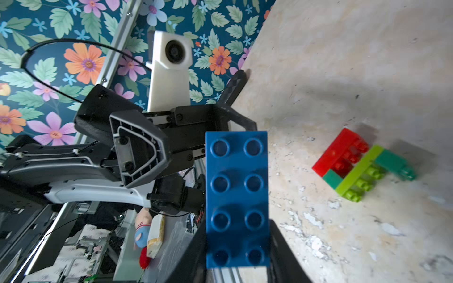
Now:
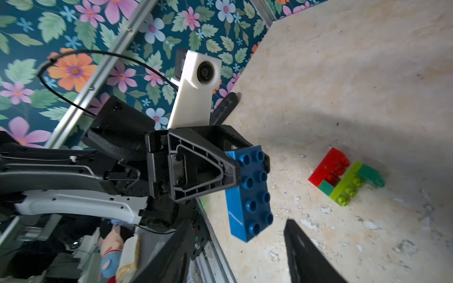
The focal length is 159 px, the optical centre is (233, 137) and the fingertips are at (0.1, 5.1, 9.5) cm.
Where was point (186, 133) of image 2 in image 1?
[127, 113]
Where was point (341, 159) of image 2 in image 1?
[355, 143]
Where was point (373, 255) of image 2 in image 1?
[390, 268]
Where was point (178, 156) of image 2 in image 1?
[122, 139]
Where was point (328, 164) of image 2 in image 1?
[337, 149]
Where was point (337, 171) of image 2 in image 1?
[350, 158]
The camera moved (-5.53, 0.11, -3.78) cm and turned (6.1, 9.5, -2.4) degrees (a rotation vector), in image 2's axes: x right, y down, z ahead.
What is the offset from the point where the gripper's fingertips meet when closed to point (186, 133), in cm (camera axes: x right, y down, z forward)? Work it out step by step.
Match in image 1: (127, 113)
Lens distortion: small
Without the rotation = (127, 113) rotated by (-6.1, -9.5, 2.4) degrees = (87, 122)
Shift in x = 87 - 186 = -99 px
Pixels from centre = 87 - 233 = -146 px
Depth = (focal length × move right - pixels from centre × move ahead) / shift = (159 × (-5.53) - (-146) × (-3.78)) / (-99) = (-879.27 - 551.88) / (-99) = -1431.15 / (-99) = 14.5 cm
Right of the camera = (x - centre x) × depth / focal length = (186 - 233) × 14.5 / 159 = -4.3 cm
Down from the camera = (y - centre y) × depth / focal length = (133 - 137) × 14.5 / 159 = -0.4 cm
Offset = (right, down, depth) - fingertips = (-4.3, -0.4, 14.5) - (0.1, 5.1, 9.5) = (-4.4, -5.5, 5.0) cm
Between the fingers? no
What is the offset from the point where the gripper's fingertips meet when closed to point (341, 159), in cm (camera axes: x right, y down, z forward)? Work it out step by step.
Match in image 1: (355, 143)
Lens distortion: small
Without the rotation = (355, 143) rotated by (-6.1, -9.5, 2.4) degrees = (318, 163)
Shift in x = 318 - 341 = -23 px
Pixels from centre = 318 - 233 = 85 px
Depth = (focal length × move right - pixels from centre × move ahead) / shift = (159 × (-5.53) - 85 × (-3.78)) / (-23) = (-879.27 - (-321.3)) / (-23) = -557.97 / (-23) = 24.3 cm
Right of the camera ≈ 16.4 cm
Down from the camera ≈ 3.1 cm
Offset = (right, down, depth) - fingertips = (16.4, 3.1, 24.3) - (0.1, 5.1, 9.5) = (16.3, -2.0, 14.8) cm
Between the fingers? no
